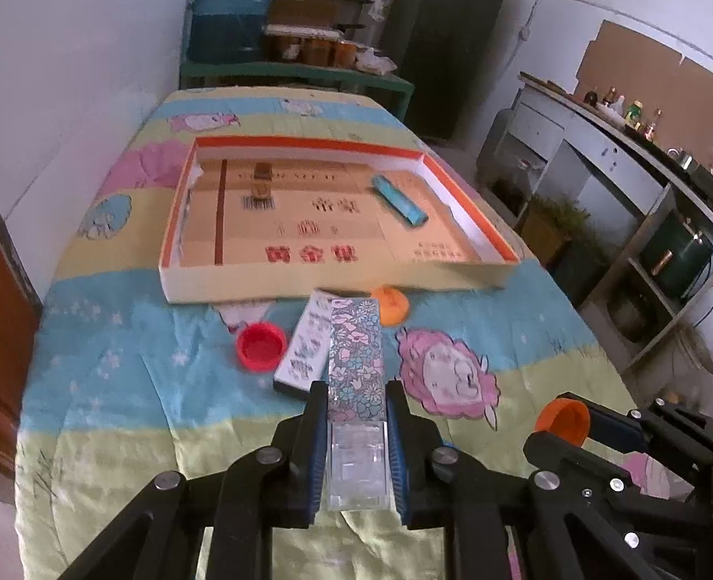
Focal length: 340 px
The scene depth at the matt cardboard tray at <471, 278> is 0.28 m.
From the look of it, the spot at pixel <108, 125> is 0.29 m from the camera.
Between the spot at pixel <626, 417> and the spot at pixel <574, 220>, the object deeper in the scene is the spot at pixel <574, 220>.
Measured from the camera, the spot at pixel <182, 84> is 0.79 m away.
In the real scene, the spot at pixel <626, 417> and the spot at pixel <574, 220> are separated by 1.42 m, point to point.
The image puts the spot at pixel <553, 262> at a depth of 1.27 m.
